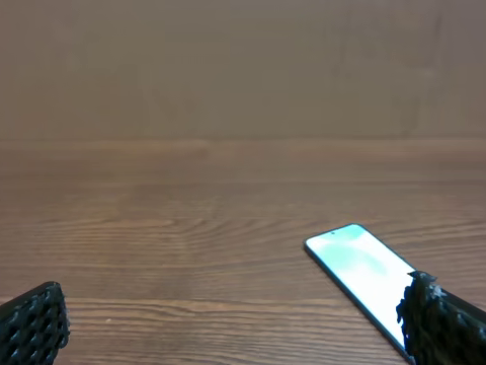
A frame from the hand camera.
Query: How far forward is the phone, measured from the fingertips along where the gripper points?
a: 28.7 cm b: 18.0 cm
Result: b
Query: left or right for the phone
a: left b: right
Result: b
